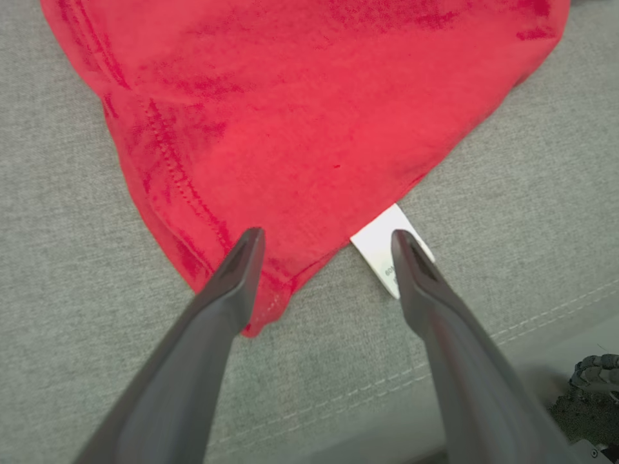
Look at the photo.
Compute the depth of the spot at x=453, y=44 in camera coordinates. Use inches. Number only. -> 6.4
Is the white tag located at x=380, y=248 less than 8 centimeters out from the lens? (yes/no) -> no
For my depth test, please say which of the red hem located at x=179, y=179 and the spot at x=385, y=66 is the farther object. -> spot at x=385, y=66
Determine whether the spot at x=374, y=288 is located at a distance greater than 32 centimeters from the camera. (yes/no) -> no
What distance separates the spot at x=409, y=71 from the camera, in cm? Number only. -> 15.5
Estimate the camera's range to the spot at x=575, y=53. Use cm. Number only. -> 17.4
